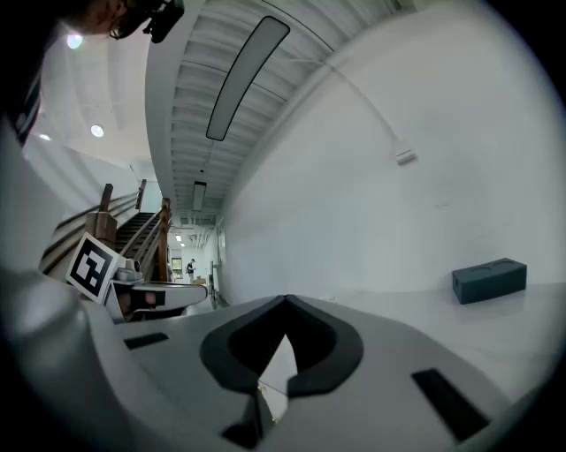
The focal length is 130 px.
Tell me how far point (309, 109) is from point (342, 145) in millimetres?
538

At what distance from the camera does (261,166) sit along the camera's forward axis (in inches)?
58.31

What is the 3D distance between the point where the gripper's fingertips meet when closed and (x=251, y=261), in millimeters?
1589

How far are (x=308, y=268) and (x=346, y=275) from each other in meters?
0.279

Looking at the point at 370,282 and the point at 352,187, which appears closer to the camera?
the point at 370,282

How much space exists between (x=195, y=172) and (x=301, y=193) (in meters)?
2.109

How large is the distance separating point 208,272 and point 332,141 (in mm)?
4296

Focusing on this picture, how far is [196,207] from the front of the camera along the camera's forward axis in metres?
2.490

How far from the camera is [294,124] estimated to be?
1.036 meters

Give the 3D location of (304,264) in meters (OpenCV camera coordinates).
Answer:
(0.135, 0.260, 0.905)

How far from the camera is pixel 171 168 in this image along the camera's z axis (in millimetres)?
1626

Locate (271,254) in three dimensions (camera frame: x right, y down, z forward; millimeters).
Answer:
(-126, 259, 1231)

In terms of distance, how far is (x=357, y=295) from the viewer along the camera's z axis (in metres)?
0.551

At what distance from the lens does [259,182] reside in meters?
1.498

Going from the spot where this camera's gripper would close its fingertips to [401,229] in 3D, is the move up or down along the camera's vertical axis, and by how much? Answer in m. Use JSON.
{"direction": "up", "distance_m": 0.045}

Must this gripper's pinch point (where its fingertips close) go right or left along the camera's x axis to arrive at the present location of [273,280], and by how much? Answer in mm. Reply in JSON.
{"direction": "left", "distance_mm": 102}

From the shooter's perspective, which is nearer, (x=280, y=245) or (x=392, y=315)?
(x=392, y=315)

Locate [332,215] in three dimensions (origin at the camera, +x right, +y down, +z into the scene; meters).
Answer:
(0.270, -0.066, 0.745)

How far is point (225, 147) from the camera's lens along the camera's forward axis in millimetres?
1684

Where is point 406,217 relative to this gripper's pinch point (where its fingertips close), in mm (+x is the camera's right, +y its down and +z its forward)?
(513, -93, 338)

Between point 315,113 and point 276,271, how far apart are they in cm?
136.6

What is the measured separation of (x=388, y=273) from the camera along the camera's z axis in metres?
0.490

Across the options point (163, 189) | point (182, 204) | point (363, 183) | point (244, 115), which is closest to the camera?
point (363, 183)

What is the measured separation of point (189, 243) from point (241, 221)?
9.264 ft

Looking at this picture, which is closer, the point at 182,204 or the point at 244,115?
the point at 244,115

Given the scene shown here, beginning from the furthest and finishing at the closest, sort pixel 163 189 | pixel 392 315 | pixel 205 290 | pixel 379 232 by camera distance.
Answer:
pixel 163 189 → pixel 379 232 → pixel 392 315 → pixel 205 290

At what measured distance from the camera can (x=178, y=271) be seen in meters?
3.108
